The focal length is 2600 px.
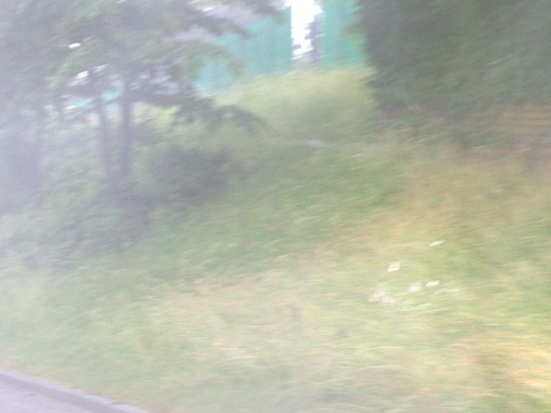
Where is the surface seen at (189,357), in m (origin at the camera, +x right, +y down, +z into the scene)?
(-0.63, 1.10, 19.08)

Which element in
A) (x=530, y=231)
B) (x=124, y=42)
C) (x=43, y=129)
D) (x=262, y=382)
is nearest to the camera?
(x=262, y=382)

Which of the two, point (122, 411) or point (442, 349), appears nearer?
point (442, 349)

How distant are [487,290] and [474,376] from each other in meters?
2.47

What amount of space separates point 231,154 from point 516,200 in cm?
1226

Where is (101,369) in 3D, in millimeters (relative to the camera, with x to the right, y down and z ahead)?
(-1321, 1230, 19795)

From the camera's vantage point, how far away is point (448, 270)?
1860 centimetres

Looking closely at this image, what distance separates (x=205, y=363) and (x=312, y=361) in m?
1.54

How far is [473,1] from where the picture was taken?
37.0m

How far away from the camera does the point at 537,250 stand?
17.8m

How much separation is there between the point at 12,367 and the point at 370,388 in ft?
23.5

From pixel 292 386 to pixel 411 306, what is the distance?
1.10 meters

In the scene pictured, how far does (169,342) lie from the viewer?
20104 mm

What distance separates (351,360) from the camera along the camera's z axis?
15275 mm

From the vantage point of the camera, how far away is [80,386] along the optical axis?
771 inches

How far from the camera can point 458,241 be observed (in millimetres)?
19299

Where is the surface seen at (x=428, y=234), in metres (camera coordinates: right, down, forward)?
(1.15, 0.21, 19.46)

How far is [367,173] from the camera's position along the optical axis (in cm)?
2687

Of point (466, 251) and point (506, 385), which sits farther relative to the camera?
point (466, 251)

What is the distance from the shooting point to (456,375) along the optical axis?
1408 centimetres

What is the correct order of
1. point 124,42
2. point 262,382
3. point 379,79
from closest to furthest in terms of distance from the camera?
point 262,382, point 124,42, point 379,79

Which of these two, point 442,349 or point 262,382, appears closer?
point 442,349

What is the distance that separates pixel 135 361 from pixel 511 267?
11.0ft
